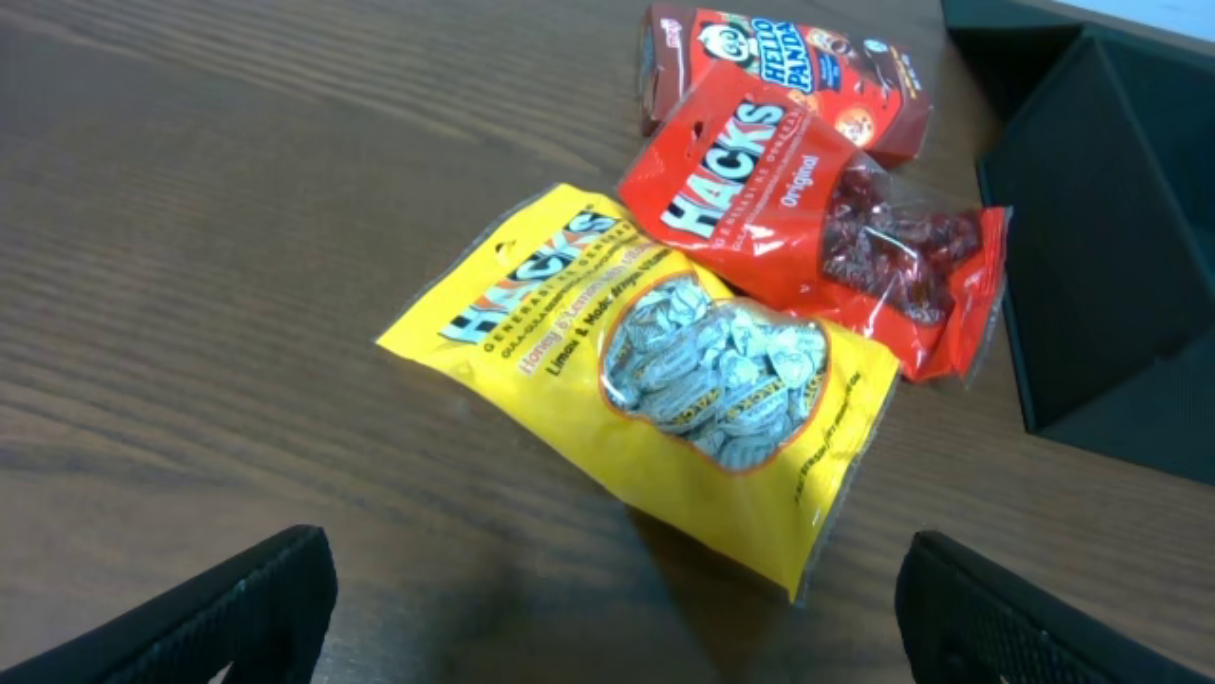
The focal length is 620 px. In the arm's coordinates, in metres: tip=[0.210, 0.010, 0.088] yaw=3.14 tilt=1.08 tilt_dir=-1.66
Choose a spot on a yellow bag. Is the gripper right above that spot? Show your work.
Yellow bag: pixel (707, 399)
Where the gripper would land: (550, 660)
Gap right in the image ≈ 0.040 m
Gap up in the image ≈ 0.068 m
Image right, in the arm's axes = (cos(yaw), sin(yaw)) = (cos(3.14), sin(3.14)) = (-1.000, 0.002)
Image up, in the arm's axes = (-sin(yaw), cos(yaw)) = (-0.002, -1.000)
Move = gap right · image right + gap up · image up = 0.040 · (-1.000, 0.002) + 0.068 · (-0.002, -1.000) = (-0.040, -0.068) m
New position = tip + move = (0.210, 0.010) + (-0.040, -0.068) = (0.170, -0.058) m
Length of the move = √((-0.040)² + (-0.068)²) = 0.079 m
Lined up (within 0.02 m)? 0.079 ≥ 0.02, so no
